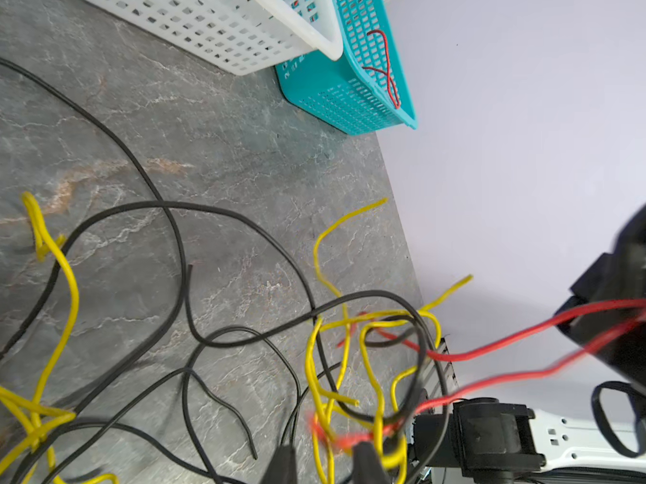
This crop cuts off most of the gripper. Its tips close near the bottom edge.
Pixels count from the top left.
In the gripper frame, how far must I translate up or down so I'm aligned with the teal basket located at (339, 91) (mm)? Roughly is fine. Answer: up 102 millimetres
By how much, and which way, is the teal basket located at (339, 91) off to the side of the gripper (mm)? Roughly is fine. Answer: right 30 millimetres
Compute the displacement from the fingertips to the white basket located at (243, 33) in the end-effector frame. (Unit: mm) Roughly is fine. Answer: left 57 millimetres, then up 136 millimetres, then forward 255 millimetres
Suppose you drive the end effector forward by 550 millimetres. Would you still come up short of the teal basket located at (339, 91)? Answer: no
